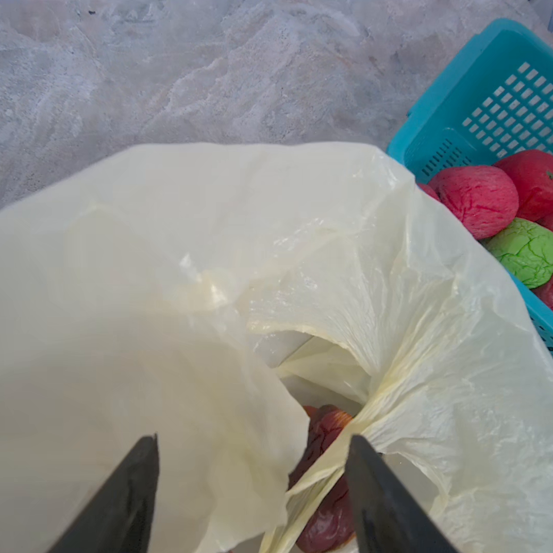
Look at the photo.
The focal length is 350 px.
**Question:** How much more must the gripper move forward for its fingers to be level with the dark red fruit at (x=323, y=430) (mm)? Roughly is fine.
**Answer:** around 97 millimetres

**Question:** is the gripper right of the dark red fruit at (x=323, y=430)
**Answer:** no

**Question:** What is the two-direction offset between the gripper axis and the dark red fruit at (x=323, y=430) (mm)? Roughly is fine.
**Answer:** right by 47 millimetres; down by 121 millimetres

